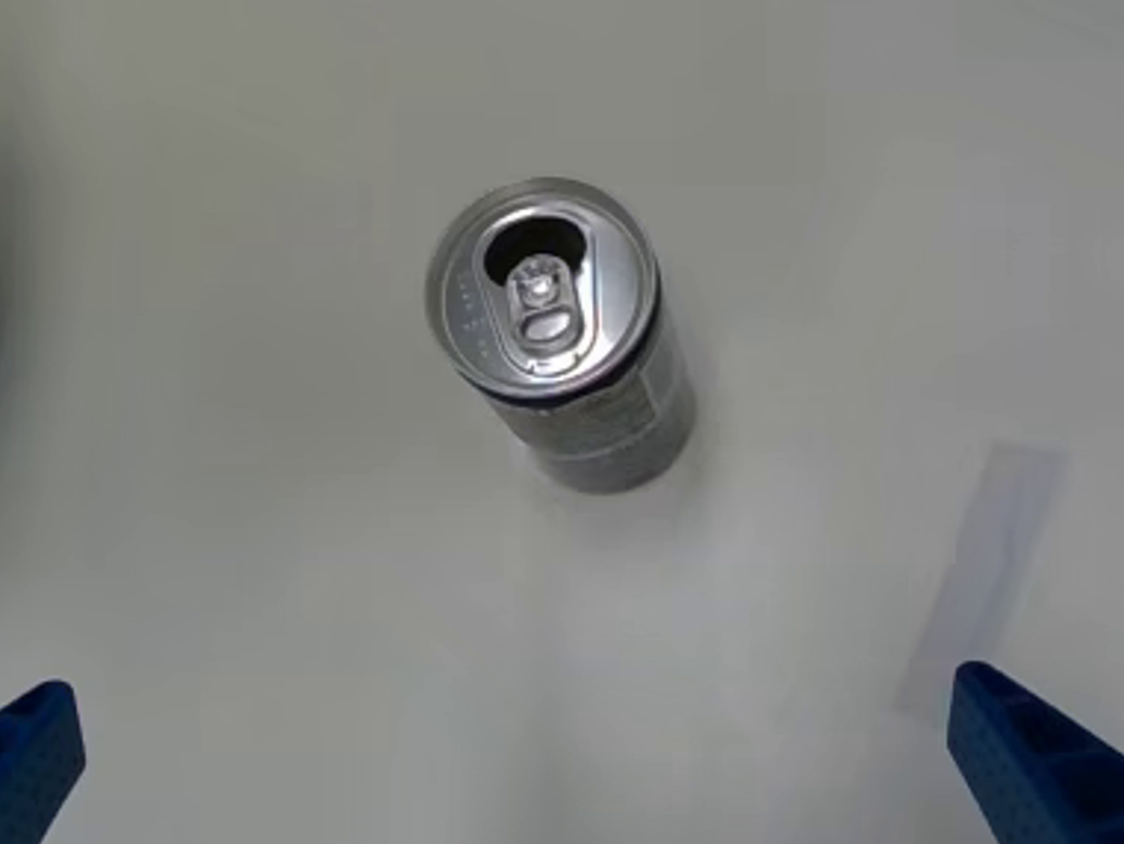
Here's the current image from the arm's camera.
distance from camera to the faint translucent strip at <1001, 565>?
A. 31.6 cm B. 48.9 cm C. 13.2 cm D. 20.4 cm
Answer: A. 31.6 cm
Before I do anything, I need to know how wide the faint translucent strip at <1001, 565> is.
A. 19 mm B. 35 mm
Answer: A. 19 mm
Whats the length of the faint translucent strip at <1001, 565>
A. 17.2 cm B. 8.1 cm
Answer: B. 8.1 cm
